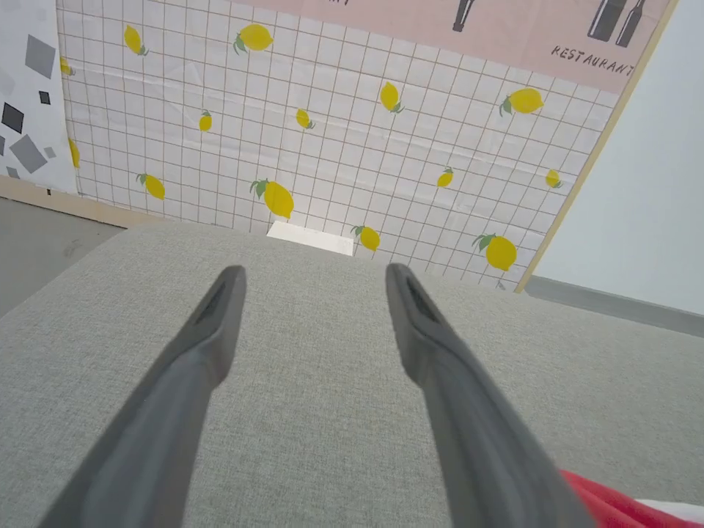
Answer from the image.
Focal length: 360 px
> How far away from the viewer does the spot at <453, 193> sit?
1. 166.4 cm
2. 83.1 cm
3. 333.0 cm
2
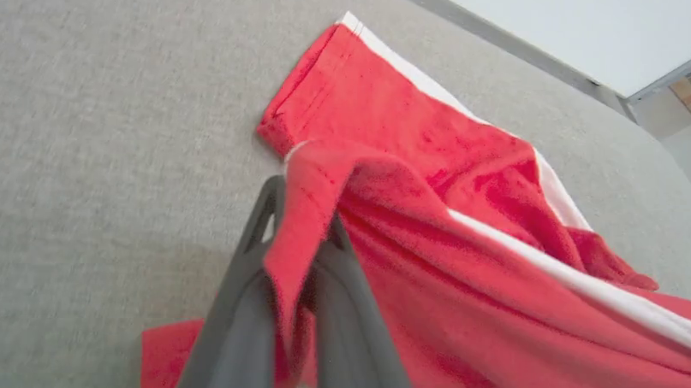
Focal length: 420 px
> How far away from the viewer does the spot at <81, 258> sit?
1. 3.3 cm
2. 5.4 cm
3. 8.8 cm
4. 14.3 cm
4
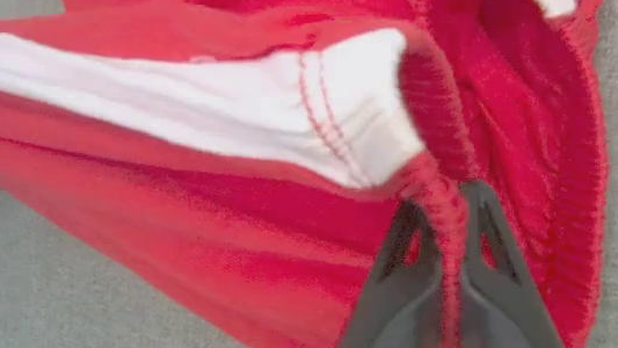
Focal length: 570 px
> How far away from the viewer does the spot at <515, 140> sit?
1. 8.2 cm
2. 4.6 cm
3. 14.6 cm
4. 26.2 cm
3
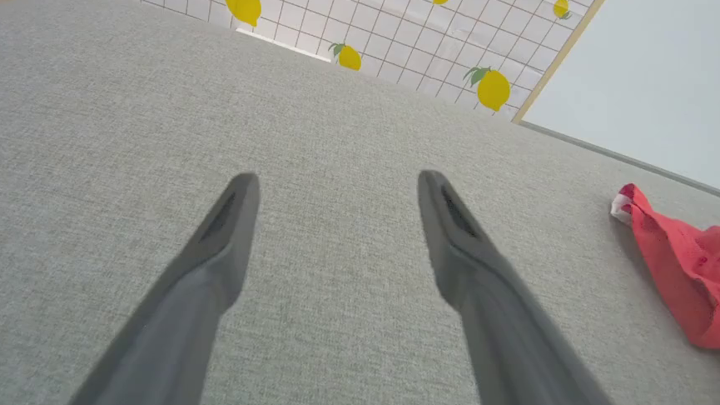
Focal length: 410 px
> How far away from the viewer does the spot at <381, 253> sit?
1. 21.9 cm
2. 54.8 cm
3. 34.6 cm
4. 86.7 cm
1
